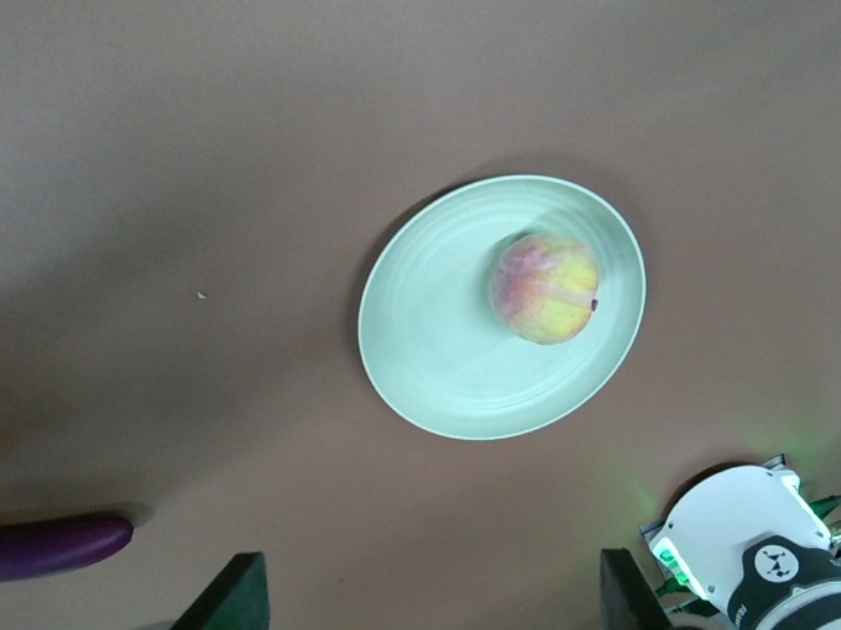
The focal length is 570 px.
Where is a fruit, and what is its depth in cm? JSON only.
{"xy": [544, 281], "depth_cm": 36.7}
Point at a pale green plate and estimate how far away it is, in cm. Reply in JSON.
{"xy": [443, 361], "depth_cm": 45.3}
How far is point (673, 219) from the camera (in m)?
0.444
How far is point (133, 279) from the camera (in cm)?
37.3
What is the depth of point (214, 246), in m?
0.373
